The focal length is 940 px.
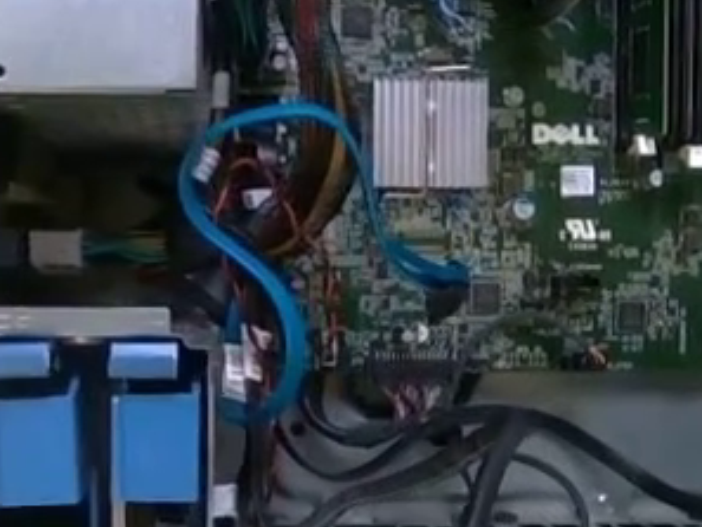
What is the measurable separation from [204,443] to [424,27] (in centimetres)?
20.5

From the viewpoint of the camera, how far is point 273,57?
0.338m

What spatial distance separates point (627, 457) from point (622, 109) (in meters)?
0.140

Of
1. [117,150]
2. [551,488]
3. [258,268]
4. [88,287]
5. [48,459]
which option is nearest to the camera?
[48,459]

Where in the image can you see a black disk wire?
(549,464)

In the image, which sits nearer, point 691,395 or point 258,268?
point 258,268

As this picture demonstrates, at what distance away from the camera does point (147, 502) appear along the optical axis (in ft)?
0.723

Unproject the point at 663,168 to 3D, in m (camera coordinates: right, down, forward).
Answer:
(0.116, -0.035, 0.371)

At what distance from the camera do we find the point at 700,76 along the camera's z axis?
0.374 meters

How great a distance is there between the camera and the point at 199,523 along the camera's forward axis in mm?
228

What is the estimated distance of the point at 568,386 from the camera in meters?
0.393

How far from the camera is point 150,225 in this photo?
343 millimetres

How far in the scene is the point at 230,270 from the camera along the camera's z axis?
0.303 meters

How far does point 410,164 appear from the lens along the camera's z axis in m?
0.364

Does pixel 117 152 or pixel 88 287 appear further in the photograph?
pixel 117 152

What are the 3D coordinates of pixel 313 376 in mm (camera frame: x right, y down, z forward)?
(-15, 44, 368)

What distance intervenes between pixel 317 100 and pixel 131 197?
0.089 meters

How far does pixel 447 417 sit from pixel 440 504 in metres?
0.039
